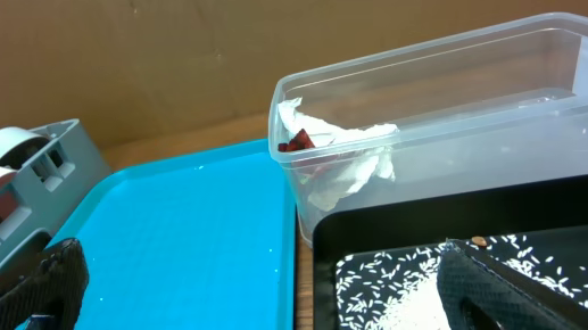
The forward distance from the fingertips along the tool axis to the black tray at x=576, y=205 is 151 mm.
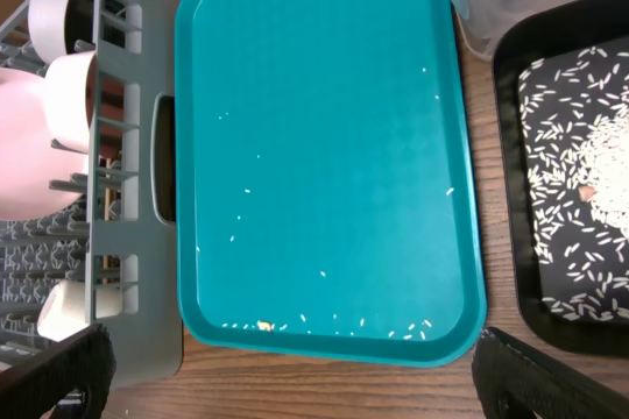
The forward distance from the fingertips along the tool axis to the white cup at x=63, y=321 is 210 mm.
